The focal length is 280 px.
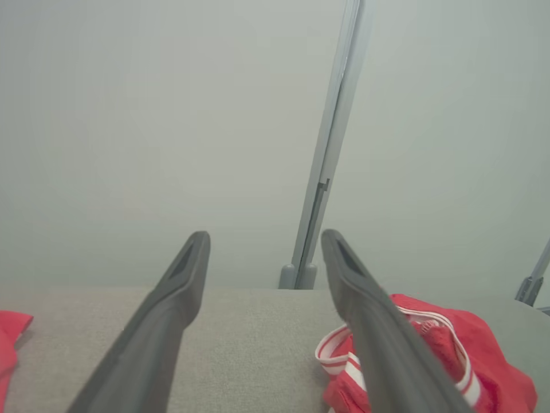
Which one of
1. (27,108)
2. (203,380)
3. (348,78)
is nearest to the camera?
(203,380)

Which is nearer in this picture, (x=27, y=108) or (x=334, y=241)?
(x=334, y=241)

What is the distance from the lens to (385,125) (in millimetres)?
735

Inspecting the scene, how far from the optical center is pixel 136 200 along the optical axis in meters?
0.637

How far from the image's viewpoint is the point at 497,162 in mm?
855

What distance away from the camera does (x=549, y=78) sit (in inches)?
30.67

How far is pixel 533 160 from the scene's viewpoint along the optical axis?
88.2cm

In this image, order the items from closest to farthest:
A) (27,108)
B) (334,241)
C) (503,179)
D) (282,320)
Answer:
(334,241), (282,320), (27,108), (503,179)

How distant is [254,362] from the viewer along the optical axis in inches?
11.89

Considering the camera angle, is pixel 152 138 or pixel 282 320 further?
pixel 152 138

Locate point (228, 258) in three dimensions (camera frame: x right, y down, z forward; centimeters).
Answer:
(-12.4, 13.8, 75.1)

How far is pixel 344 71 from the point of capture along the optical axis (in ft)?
2.171

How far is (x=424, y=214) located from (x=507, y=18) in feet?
1.830

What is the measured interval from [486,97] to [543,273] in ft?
2.686

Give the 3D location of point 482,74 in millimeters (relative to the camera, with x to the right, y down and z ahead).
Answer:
(552, -351, 733)

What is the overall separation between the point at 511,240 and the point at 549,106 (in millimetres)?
456

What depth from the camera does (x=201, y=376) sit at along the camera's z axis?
277 millimetres

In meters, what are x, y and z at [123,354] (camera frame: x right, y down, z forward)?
(-0.033, 0.032, 0.061)

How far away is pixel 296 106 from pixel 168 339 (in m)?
0.660

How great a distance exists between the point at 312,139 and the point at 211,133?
24.9 centimetres

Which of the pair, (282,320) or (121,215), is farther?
(121,215)

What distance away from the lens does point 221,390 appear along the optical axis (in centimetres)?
26.4

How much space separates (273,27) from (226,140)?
0.263 metres
